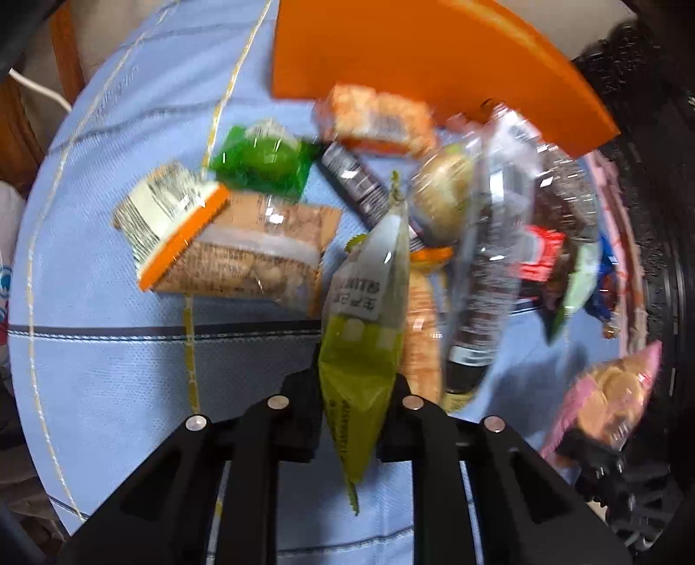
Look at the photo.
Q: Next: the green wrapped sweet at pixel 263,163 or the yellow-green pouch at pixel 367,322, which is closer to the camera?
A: the yellow-green pouch
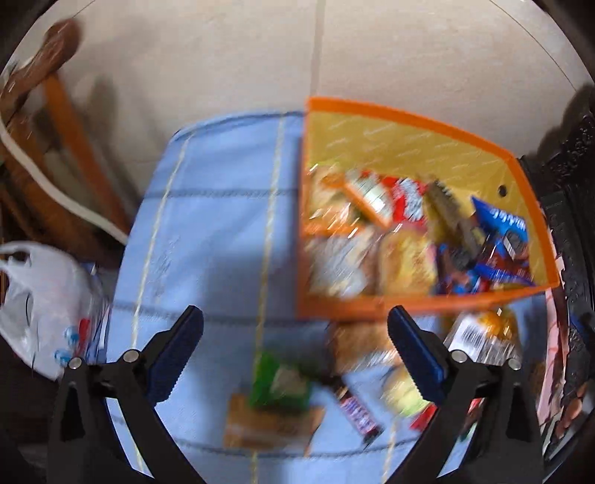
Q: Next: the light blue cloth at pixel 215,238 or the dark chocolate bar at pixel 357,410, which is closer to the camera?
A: the dark chocolate bar
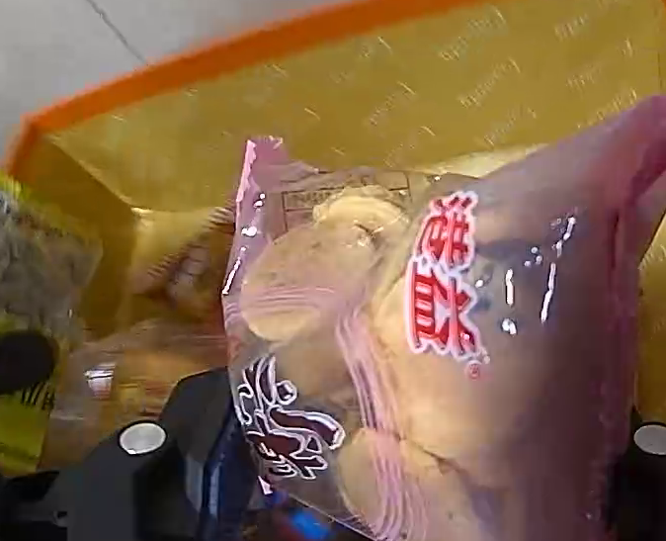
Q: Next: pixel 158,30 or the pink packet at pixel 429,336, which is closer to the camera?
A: the pink packet at pixel 429,336
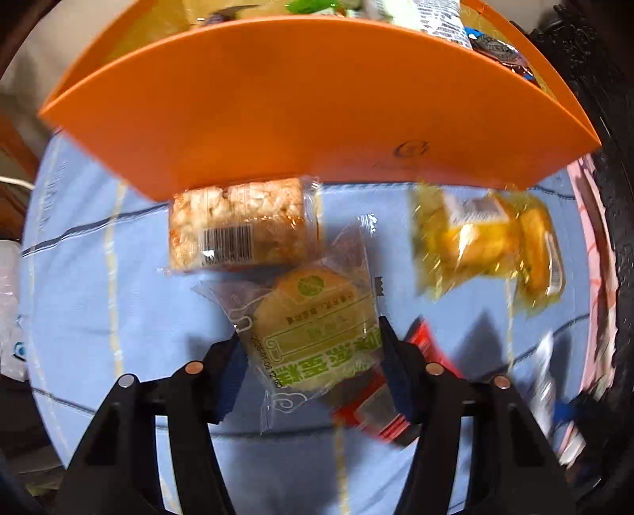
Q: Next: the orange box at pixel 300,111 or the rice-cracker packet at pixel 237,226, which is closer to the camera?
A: the orange box
